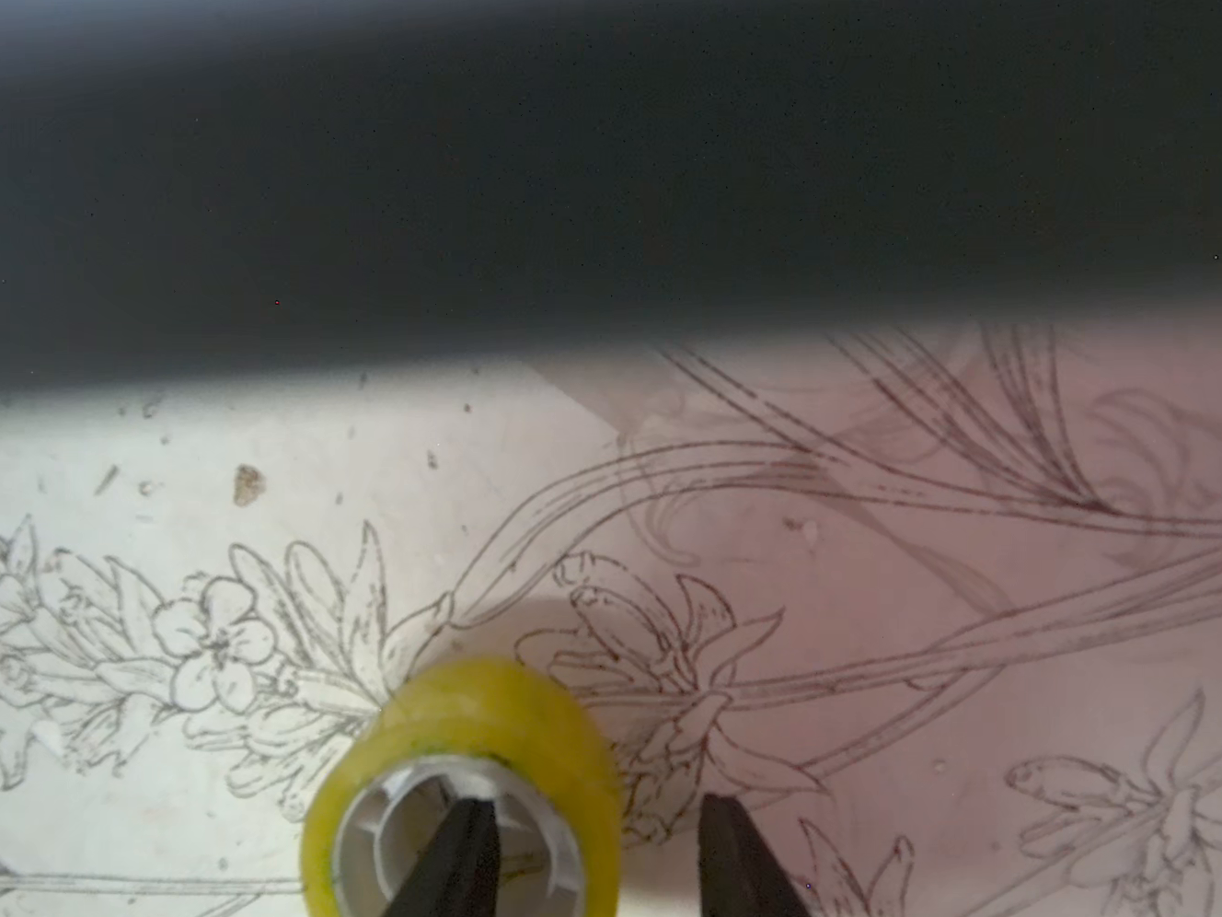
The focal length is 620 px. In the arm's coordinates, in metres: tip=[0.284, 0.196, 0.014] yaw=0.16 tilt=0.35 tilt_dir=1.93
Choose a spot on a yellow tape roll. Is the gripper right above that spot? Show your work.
Yellow tape roll: at (496, 707)
Going straight down, the gripper lands at: (603, 838)
Offset right in the picture ≈ -0.016 m
Offset up in the picture ≈ 0.021 m
Picture right, in the arm's axes = (cos(yaw), sin(yaw)) = (cos(0.16), sin(0.16)) = (0.987, 0.159)
Picture up, in the arm's axes = (-sin(yaw), cos(yaw)) = (-0.159, 0.987)
Move = offset right × picture right + offset up × picture up = -0.016 × (0.987, 0.159) + 0.021 × (-0.159, 0.987) = (-0.019, 0.018) m
New position = tip + move = (0.284, 0.196) + (-0.019, 0.018) = (0.265, 0.214) m
Length of the move = √((-0.019)² + 0.018²) = 0.026 m
Lined up (within 0.02 m)? 0.026 ≥ 0.02, so no
